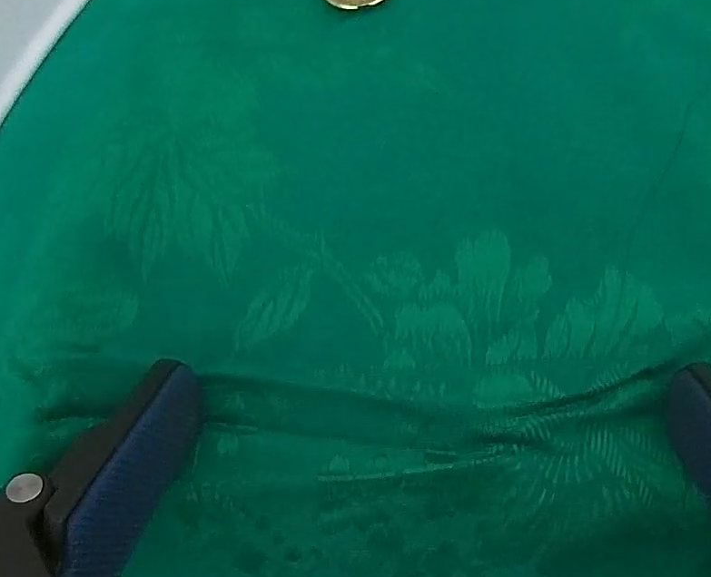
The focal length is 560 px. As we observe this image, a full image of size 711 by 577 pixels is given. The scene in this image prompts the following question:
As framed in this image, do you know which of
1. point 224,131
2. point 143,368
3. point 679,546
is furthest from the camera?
point 224,131

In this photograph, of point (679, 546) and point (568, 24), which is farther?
point (568, 24)

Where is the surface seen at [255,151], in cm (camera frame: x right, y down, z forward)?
(-2.7, -3.5, 14.2)

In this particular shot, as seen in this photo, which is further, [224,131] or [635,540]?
[224,131]

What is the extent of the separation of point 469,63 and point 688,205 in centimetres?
7.2

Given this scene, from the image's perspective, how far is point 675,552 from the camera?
96 millimetres

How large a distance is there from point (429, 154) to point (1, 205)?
129 mm

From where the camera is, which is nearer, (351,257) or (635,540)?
(635,540)

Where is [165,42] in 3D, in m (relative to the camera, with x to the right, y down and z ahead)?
(-0.064, -0.076, 0.161)

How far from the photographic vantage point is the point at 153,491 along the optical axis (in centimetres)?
9.6

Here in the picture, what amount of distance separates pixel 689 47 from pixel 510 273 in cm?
9.9

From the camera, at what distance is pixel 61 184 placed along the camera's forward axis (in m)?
0.146

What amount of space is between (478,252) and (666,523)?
0.245 feet

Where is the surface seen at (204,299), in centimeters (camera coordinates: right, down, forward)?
(-3.5, 0.3, 12.8)

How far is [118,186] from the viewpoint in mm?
143

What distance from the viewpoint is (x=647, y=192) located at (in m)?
0.125

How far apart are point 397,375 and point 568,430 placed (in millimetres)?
38

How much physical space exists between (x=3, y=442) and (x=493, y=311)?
0.416 ft

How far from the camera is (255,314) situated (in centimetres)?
12.6

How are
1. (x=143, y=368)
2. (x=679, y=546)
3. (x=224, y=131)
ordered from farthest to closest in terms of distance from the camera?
(x=224, y=131) > (x=143, y=368) > (x=679, y=546)

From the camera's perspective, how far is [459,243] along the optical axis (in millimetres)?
127

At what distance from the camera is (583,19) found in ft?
0.482

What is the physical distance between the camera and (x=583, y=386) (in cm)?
11.1
